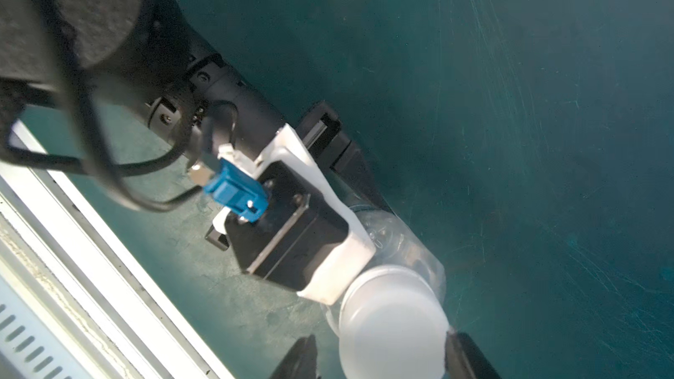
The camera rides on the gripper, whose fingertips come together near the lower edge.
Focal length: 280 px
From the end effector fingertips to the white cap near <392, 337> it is 1.2 centimeters.
